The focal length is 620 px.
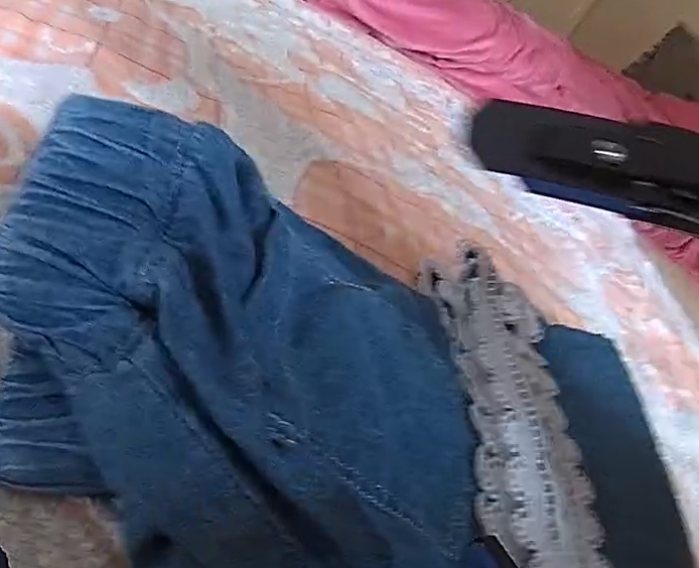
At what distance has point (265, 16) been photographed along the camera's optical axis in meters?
0.537

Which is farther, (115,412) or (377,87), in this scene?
(377,87)

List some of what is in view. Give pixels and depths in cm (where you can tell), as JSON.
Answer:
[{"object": "blue denim pants", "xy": [252, 427], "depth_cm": 12.3}, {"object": "white lace band", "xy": [530, 448]}]

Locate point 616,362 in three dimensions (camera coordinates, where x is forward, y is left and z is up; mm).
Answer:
(360, -168, -42)

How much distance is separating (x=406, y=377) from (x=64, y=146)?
13.5cm

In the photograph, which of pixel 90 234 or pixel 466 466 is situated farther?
pixel 466 466

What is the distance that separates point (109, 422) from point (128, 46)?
0.901 feet

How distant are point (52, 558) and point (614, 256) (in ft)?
2.267

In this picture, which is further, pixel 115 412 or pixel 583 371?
pixel 583 371

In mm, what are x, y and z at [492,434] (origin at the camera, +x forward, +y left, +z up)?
(221, -54, -54)

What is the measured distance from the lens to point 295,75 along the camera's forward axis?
0.446 m

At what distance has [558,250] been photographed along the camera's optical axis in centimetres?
54.3

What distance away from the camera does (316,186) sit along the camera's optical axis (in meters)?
0.323

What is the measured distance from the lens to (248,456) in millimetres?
123

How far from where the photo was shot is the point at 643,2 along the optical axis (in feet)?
7.996

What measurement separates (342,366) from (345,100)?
33.8 cm

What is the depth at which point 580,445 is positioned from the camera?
0.861ft

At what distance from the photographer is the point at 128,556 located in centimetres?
12.1
